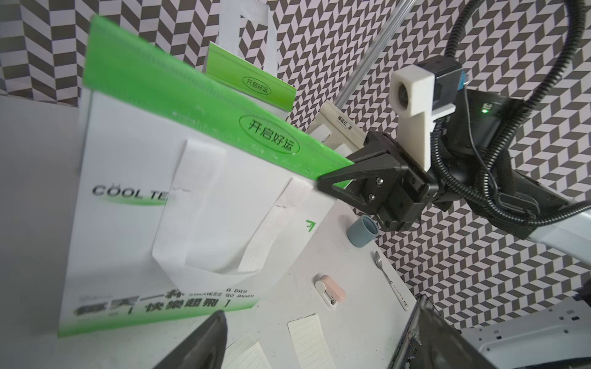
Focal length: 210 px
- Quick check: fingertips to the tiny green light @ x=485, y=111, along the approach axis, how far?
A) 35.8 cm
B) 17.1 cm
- B
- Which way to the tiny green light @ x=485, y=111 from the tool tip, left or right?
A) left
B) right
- B
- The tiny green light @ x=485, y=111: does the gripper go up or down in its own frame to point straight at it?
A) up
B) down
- A
